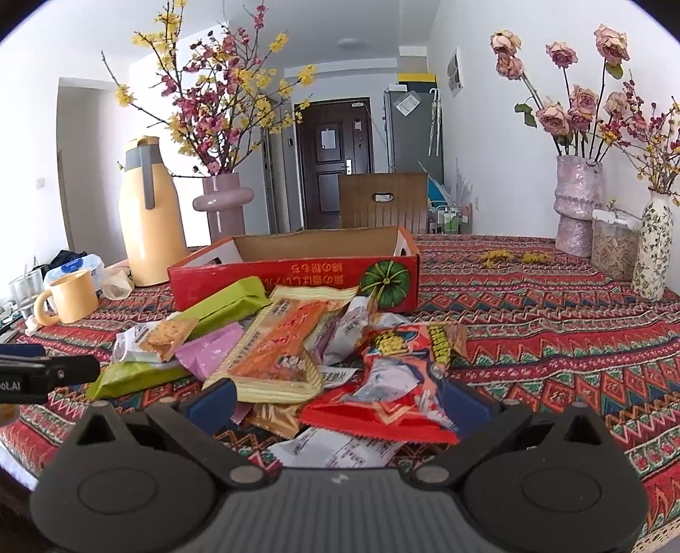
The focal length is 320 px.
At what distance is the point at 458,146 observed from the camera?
2.161 meters

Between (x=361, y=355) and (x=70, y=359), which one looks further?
(x=361, y=355)

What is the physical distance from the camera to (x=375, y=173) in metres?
1.285

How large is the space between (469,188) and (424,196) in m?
1.012

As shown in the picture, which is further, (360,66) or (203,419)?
(360,66)

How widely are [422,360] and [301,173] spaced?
4.891 meters

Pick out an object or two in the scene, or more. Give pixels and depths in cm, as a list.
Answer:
- red snack bag (383, 409): 18.0 cm
- white wrapper (336, 451): 16.6 cm

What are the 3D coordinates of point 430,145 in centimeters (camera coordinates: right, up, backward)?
(89.2, 160.8, -276.4)

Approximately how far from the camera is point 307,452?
0.544 feet

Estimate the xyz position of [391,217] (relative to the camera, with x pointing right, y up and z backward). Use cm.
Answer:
(21.5, 38.5, -130.5)

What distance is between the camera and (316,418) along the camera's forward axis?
18.3 cm

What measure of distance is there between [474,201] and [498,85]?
33.68 inches

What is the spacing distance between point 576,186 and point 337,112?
4.541m

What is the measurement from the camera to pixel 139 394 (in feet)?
0.823

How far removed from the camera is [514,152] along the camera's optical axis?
116.4cm

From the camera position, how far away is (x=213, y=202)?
0.636 meters

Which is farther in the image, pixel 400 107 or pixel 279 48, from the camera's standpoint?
pixel 400 107

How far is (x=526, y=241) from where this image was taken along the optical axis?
0.710 m
